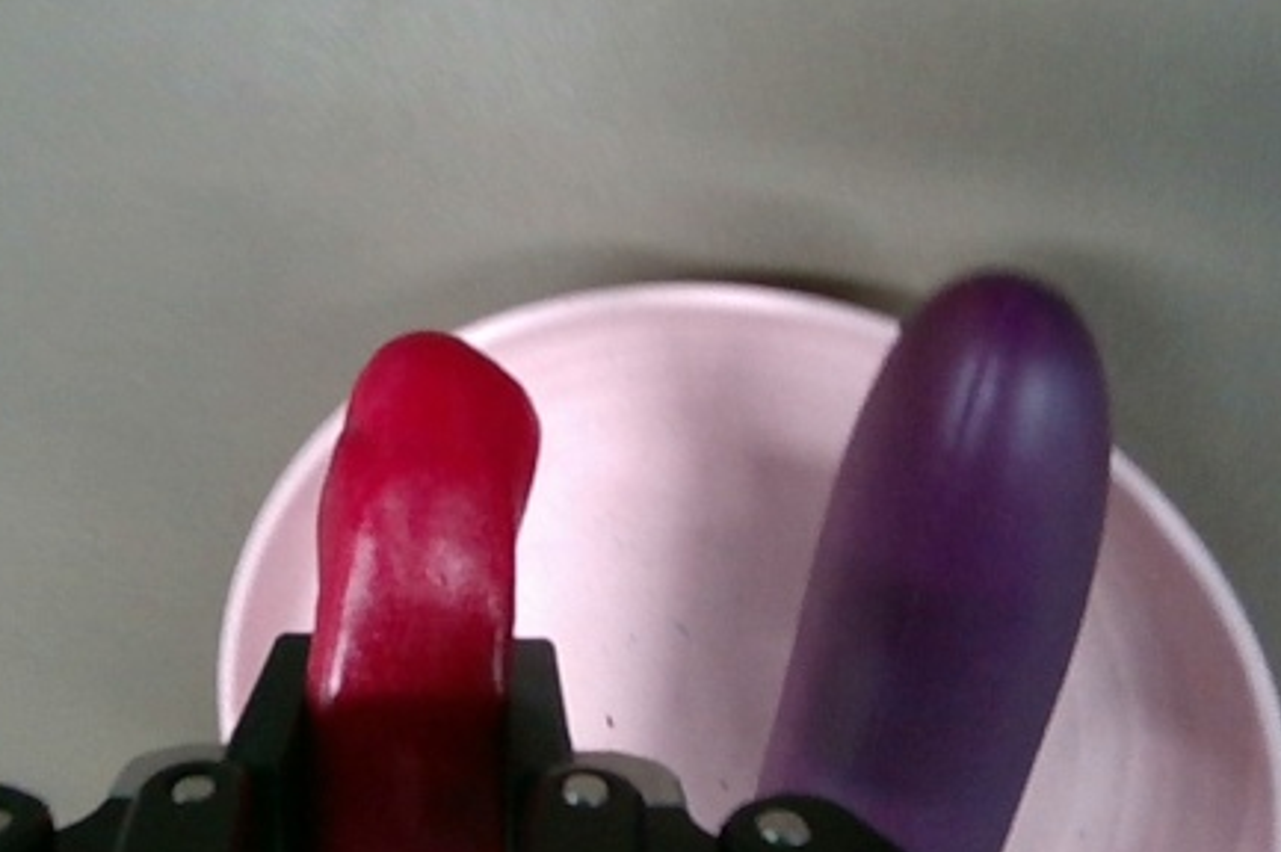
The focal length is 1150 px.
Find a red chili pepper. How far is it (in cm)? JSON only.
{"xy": [418, 507], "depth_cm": 13.7}
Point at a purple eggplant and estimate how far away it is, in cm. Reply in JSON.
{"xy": [951, 569], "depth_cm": 16.5}
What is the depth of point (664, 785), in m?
0.12
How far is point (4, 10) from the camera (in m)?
0.25
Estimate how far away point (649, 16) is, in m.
0.21
